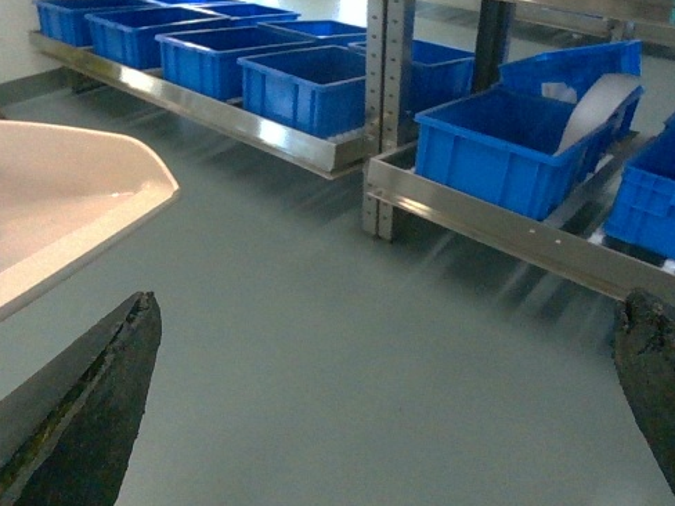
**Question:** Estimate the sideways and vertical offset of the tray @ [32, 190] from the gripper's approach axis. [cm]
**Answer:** 17.8 to the left / 8.8 down

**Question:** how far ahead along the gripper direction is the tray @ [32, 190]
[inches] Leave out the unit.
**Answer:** 7.4

